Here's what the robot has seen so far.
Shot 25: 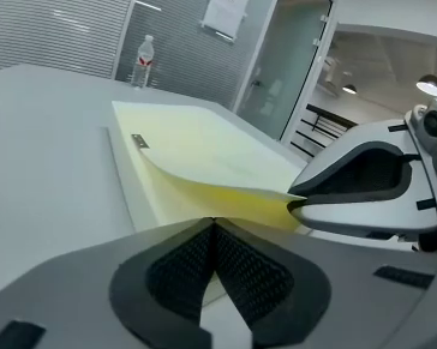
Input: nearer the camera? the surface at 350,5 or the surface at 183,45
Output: surface at 183,45
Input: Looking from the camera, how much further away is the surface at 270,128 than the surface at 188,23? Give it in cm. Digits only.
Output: 116.5
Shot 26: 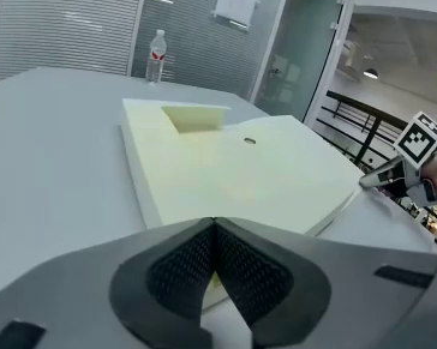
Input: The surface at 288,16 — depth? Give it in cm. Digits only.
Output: 122.4
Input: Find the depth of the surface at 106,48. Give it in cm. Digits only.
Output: 86.8
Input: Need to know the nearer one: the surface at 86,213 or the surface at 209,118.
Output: surface at 86,213
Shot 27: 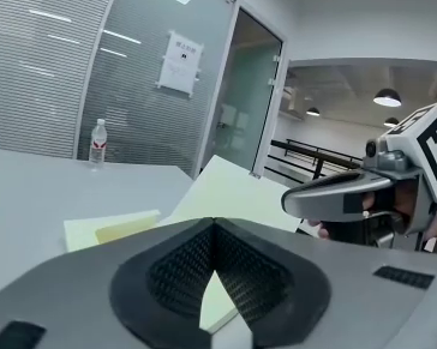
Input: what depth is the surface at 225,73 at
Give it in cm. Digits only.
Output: 165.2
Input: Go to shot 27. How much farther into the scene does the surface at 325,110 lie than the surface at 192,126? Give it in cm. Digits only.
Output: 242.6
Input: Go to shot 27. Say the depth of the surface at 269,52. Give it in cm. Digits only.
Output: 187.6
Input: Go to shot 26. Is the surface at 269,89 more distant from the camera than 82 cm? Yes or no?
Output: Yes
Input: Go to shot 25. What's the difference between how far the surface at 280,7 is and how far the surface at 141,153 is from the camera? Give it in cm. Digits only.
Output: 107.1
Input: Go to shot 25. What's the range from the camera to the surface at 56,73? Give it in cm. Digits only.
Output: 46.1
